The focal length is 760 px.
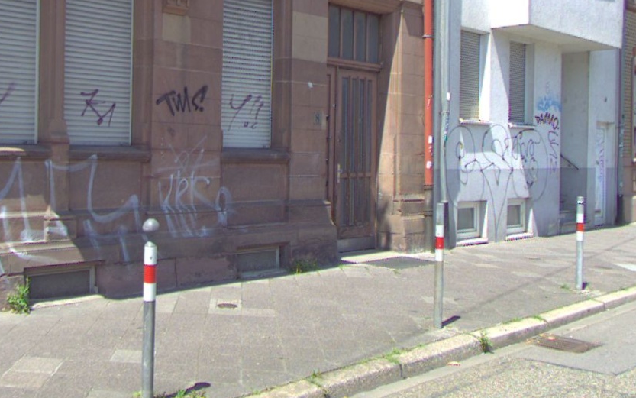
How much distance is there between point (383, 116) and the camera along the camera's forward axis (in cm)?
1117

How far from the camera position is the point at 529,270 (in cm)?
1010

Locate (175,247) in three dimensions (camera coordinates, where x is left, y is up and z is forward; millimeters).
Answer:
(1475, -480, 7714)

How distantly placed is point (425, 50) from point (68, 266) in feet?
21.6

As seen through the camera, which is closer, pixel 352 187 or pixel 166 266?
pixel 166 266

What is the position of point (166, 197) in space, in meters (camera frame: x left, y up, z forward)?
(1.58, 0.01, 7.74)

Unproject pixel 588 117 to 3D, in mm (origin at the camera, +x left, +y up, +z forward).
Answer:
(-5248, 1593, 16305)

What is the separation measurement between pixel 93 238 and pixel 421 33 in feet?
20.6

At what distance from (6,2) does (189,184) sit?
265 cm

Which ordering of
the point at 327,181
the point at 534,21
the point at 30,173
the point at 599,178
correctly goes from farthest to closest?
the point at 599,178 > the point at 534,21 > the point at 327,181 > the point at 30,173

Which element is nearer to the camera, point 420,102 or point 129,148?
point 129,148

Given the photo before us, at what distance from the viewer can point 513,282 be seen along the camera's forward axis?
9227mm

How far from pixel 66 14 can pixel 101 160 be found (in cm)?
142

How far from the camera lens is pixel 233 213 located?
8563mm

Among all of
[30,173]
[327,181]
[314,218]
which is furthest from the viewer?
[327,181]

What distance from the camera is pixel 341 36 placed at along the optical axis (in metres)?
10.4

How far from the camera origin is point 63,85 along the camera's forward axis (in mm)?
6800

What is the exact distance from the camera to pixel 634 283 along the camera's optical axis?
9.77 metres

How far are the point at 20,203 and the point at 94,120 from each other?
1213mm

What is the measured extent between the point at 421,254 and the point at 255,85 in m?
3.47

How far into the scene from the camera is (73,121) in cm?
713

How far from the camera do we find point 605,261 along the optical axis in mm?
11343

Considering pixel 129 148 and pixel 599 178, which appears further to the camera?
pixel 599 178
